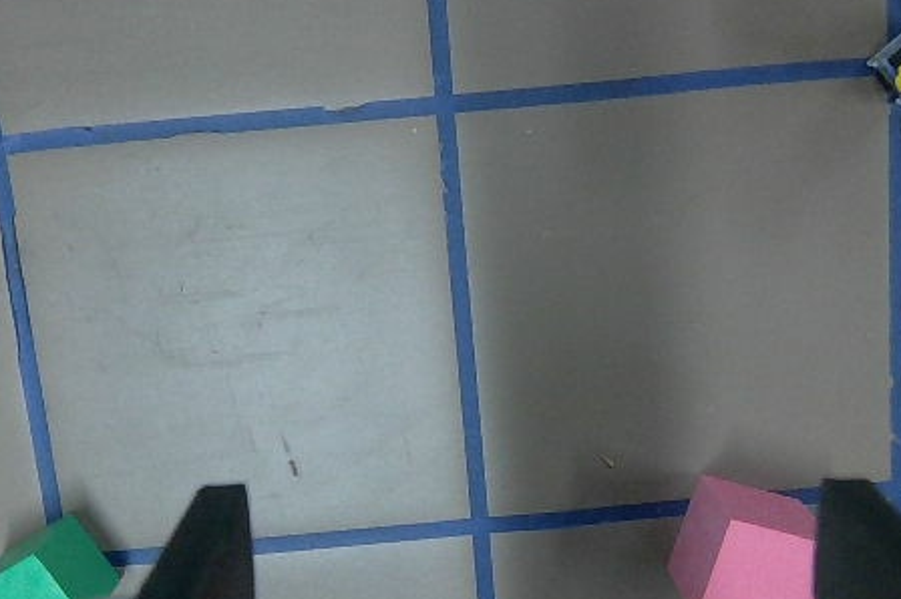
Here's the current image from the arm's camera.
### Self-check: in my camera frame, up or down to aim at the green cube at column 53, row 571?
down

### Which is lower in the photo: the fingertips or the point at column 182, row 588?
the point at column 182, row 588

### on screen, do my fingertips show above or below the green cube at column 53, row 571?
above

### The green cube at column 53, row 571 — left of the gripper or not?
yes

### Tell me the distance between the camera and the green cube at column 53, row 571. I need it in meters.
0.491

